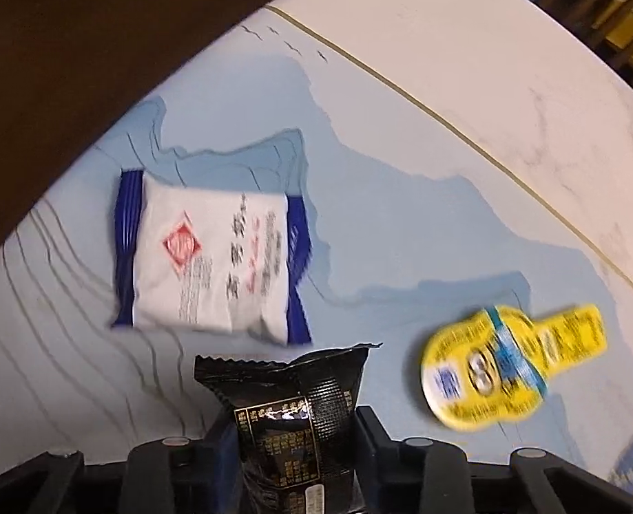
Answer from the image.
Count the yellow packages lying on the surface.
There is one yellow package.
What's the distance from my viewpoint to the black packet at (293,442)?
13.9cm
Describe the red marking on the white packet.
A red diamond shape
Report the depth value at the white-and-blue packet at (209,265).
19.1cm
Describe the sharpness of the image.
Slightly soft and blurry
